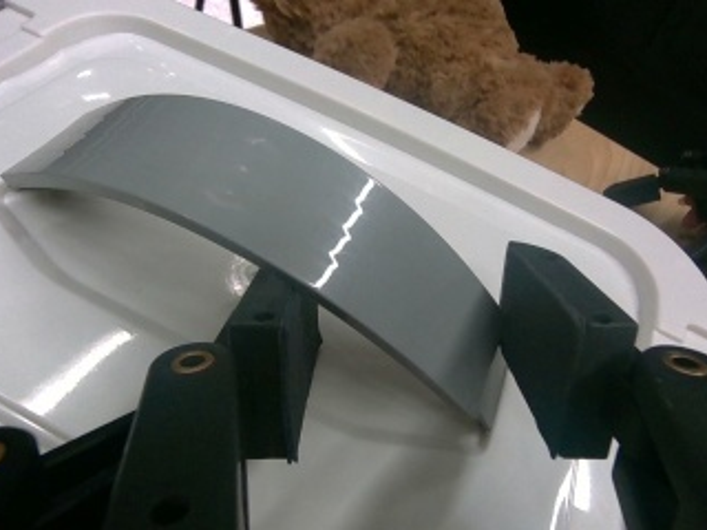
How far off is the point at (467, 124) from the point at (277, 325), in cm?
approx. 26.4 cm
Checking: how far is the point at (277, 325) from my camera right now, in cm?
approx. 7.1 cm
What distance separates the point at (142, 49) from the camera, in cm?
approx. 17.9 cm
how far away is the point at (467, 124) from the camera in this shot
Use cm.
approx. 30.2 cm
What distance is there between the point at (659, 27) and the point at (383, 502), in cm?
approx. 116.5 cm
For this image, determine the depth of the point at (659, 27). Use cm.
approx. 93.7 cm
